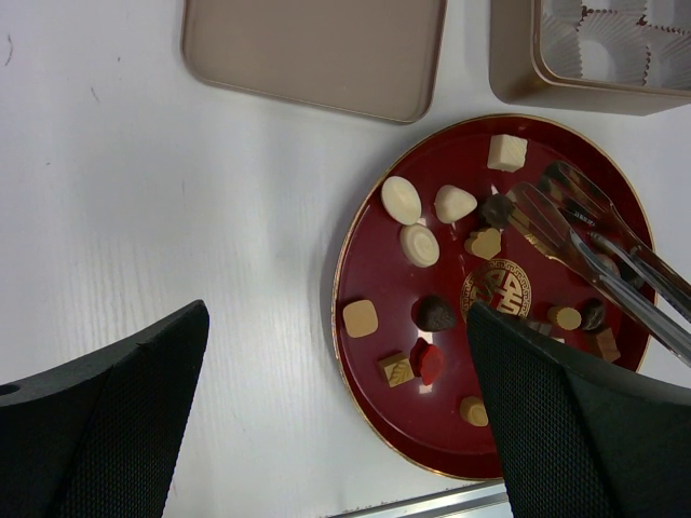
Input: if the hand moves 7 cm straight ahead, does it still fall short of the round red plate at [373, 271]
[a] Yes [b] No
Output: a
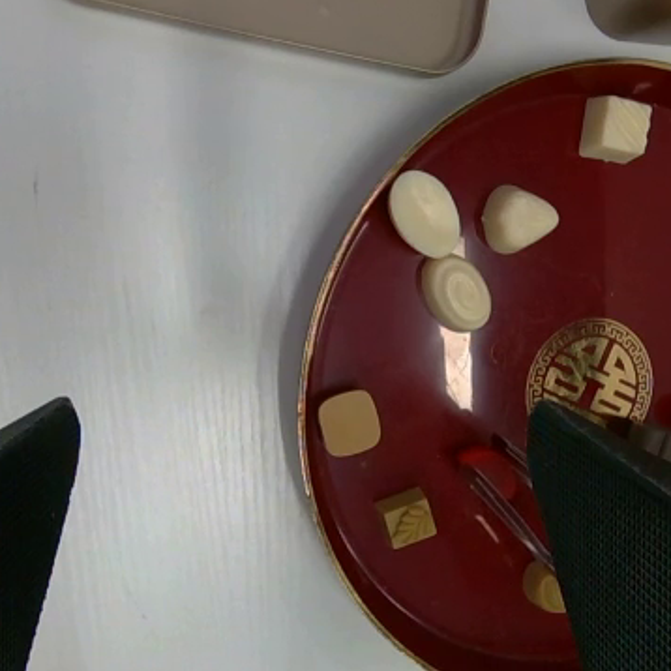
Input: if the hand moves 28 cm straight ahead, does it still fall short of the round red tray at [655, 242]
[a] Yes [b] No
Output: b
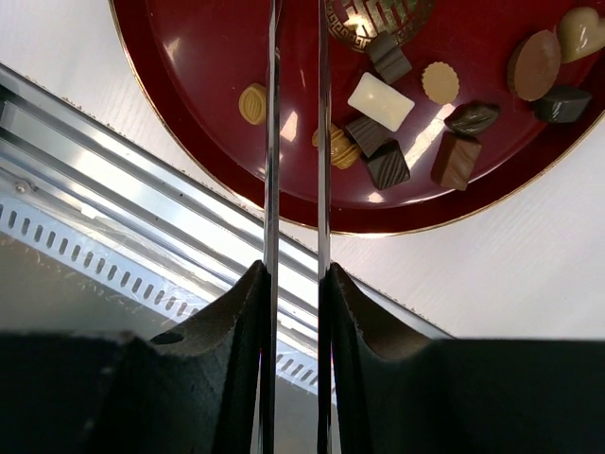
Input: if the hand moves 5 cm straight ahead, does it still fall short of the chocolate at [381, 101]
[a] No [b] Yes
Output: b
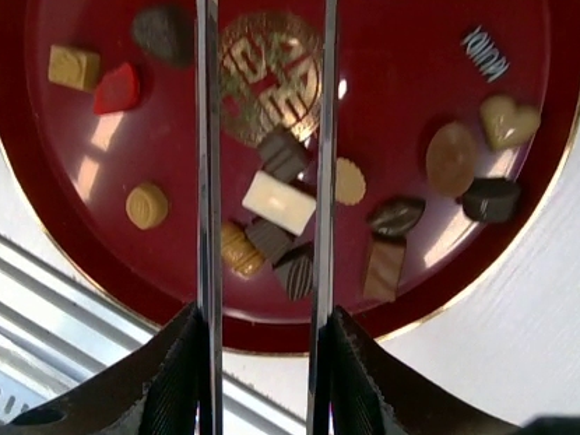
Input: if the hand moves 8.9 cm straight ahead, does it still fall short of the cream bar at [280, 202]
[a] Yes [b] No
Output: a
